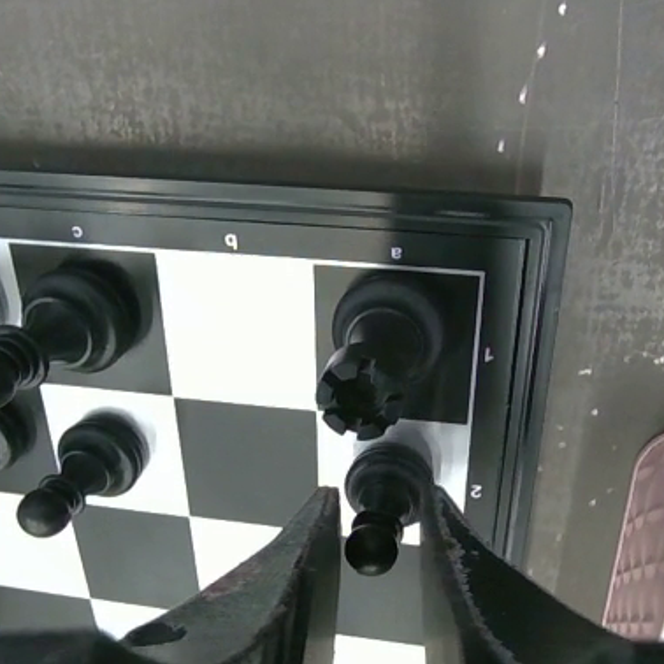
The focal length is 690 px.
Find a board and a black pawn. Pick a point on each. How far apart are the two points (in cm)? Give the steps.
Board: pixel (245, 269), depth ≈ 14.8 cm
Black pawn: pixel (104, 452), depth ≈ 16.5 cm
Gap across the image ≈ 5.5 cm
Depth gap = 16.5 - 14.8 = 1.7 cm
Straight-line distance = √(gap across the image² + depth gap²) = √(5.5² + 1.7²) = 5.8 cm
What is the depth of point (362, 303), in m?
0.140
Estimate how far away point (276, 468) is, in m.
0.170
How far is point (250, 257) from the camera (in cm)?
14.7
